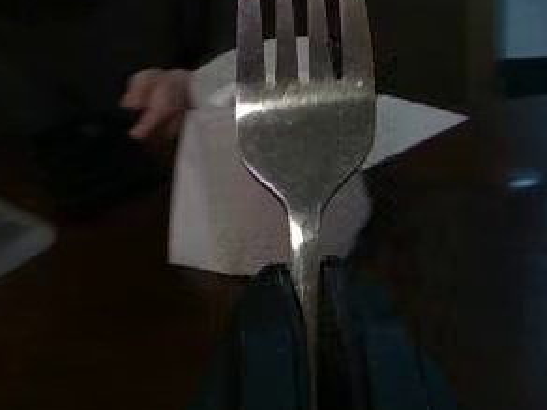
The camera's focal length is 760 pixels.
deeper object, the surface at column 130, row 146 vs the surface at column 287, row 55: The surface at column 130, row 146.
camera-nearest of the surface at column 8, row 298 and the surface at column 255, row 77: The surface at column 255, row 77.
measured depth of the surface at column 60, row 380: 379 mm.
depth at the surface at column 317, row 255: 108 mm.
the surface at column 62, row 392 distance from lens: 370 mm.
